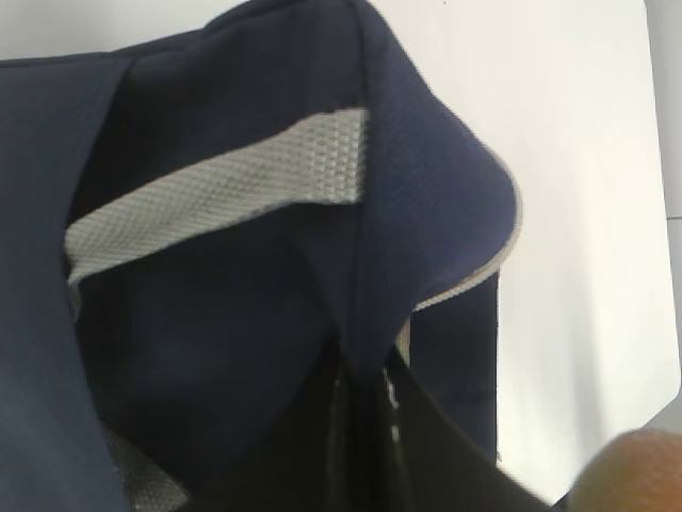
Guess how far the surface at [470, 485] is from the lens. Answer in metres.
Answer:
0.066
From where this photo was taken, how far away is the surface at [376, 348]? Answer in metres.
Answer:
0.107
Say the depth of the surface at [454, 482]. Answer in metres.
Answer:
0.066
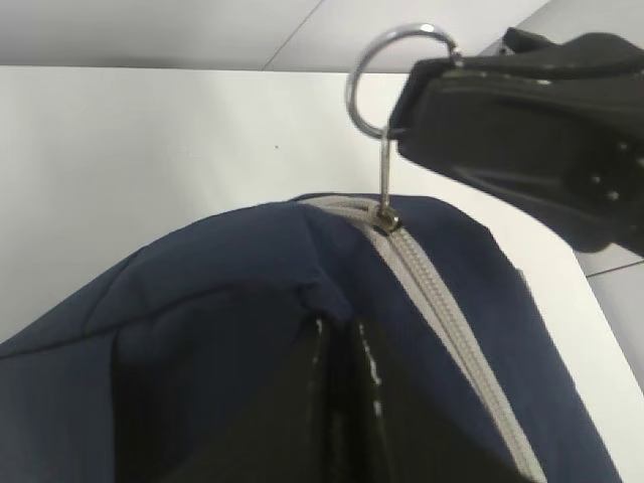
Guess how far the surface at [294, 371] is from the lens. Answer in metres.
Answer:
0.091
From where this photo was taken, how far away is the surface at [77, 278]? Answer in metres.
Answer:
0.294
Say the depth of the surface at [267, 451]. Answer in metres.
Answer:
0.068
